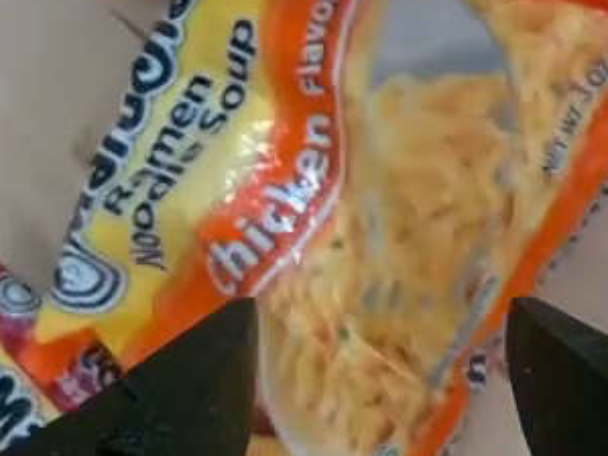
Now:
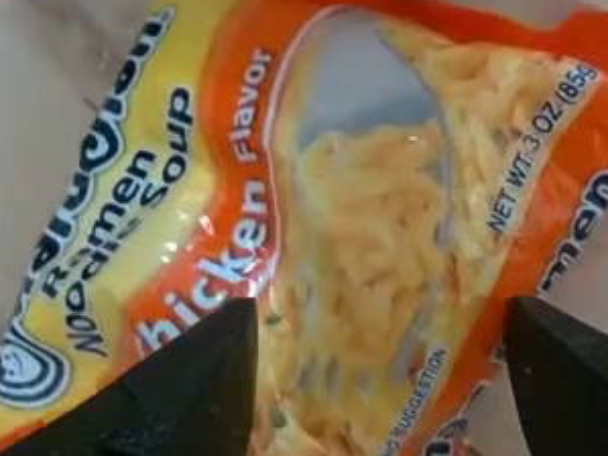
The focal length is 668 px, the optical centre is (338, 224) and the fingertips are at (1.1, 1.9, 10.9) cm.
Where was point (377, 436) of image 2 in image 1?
[434, 349]
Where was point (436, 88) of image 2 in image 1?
[502, 39]
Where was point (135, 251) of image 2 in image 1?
[201, 175]
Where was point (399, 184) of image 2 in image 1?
[464, 128]
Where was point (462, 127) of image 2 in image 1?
[526, 78]
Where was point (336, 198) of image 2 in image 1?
[404, 138]
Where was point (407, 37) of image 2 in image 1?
out of view
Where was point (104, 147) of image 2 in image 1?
[158, 70]
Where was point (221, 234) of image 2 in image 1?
[286, 163]
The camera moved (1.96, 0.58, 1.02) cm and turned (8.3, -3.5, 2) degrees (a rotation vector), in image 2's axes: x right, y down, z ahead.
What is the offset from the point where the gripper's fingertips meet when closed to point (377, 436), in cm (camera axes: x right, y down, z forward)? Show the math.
Same point in image 1: (434, 349)
Lens distortion: small
Without the rotation = (434, 349) rotated by (-8.3, 3.5, -2) degrees = (487, 450)
Disparity in x = 487 - 377 = 110 px
Pixels from centre = 487 - 338 = 149 px
Depth = (focal length · move right - pixels from centre · move ahead) / disparity = (668 · 1.96 - 149 · 1.02) / 110 = (1309.28 - 151.98) / 110 = 1157.3 / 110 = 10.5 cm
Right of the camera = (x - centre x) · depth / focal length = (377 - 338) · 10.5 / 668 = 0.6 cm
Down from the camera = (y - centre y) · depth / focal length = (436 - 224) · 10.5 / 668 = 3.3 cm
From the fingertips = (right, down, depth) - fingertips = (0.6, 3.3, 10.5) - (1.1, 1.9, 10.9) = (-0.5, 1.4, -0.4) cm
Would closing now pinch that exact spot? maybe
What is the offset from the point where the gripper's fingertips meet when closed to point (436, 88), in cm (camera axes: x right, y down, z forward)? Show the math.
Same point in image 1: (502, 39)
Lens distortion: small
Without the rotation = (502, 39) rotated by (-8.3, 3.5, -2) degrees = (536, 132)
Disparity in x = 536 - 436 = 100 px
Pixels from centre = 536 - 338 = 198 px
Depth = (focal length · move right - pixels from centre · move ahead) / disparity = (668 · 1.96 - 198 · 1.02) / 100 = (1309.28 - 201.96) / 100 = 1107.32 / 100 = 11.1 cm
Right of the camera = (x - centre x) · depth / focal length = (436 - 338) · 11.1 / 668 = 1.6 cm
Down from the camera = (y - centre y) · depth / focal length = (88 - 224) · 11.1 / 668 = -2.3 cm
From the fingertips = (right, down, depth) - fingertips = (1.6, -2.3, 11.1) - (1.1, 1.9, 10.9) = (0.5, -4.2, 0.2) cm
Would closing now pinch that exact spot? no
